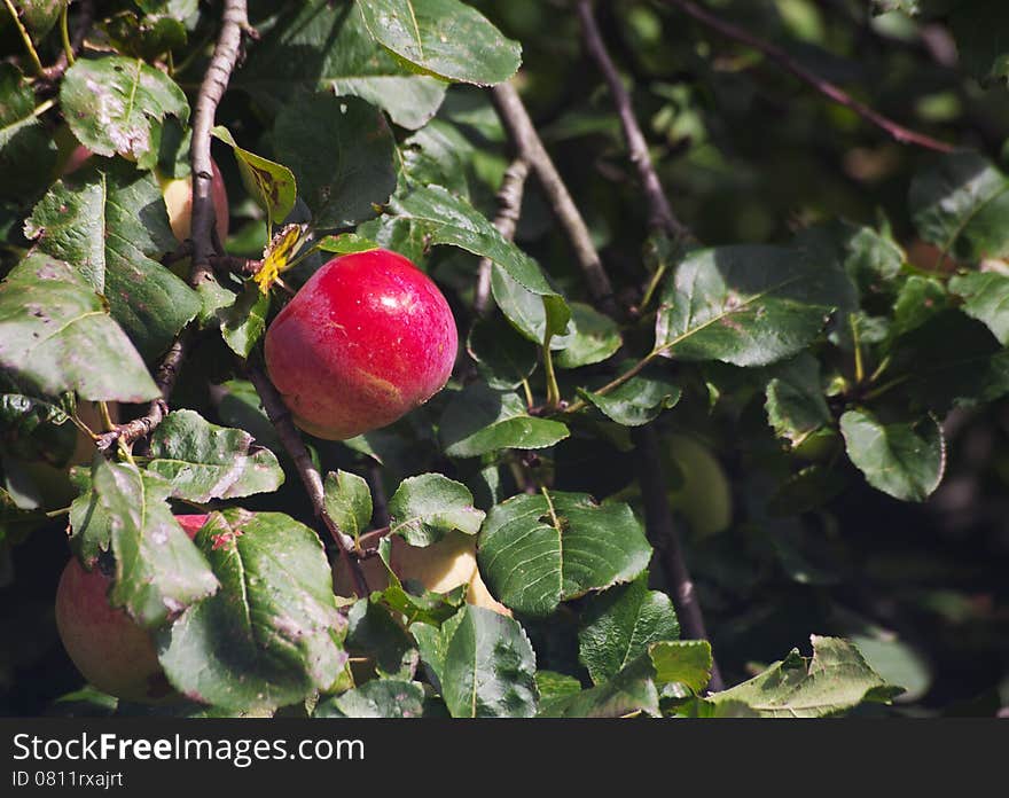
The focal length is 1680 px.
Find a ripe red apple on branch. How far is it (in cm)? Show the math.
Pixel: (361, 345)
Endpoints: (288, 407), (432, 283)
Apparent span = √((432 − 288)² + (407 − 283)²) = 190 px
Real span ≈ 6.6 cm
Depth = focal length × real span / apparent span = 1680 × 6.6 / 190 = 58.4 cm
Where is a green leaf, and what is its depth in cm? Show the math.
Pixel: (807, 685)
Endpoints: (706, 703), (899, 689)
Apparent span = √((899 − 706)² + (703 − 689)²) = 194 px
Real span ≈ 6.8 cm
Depth = focal length × real span / apparent span = 1680 × 6.8 / 194 = 58.9 cm
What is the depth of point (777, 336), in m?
0.680
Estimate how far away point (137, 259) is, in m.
0.586
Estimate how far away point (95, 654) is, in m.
0.595
